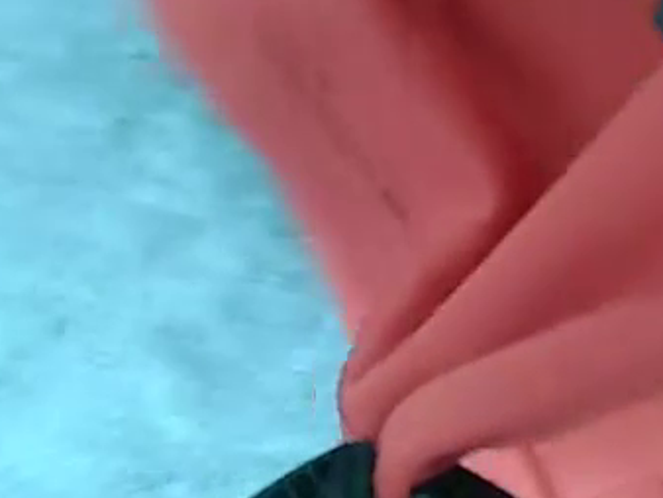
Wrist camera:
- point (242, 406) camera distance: 17 cm
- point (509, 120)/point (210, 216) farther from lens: point (210, 216)
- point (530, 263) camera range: 14 cm
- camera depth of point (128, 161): 17 cm
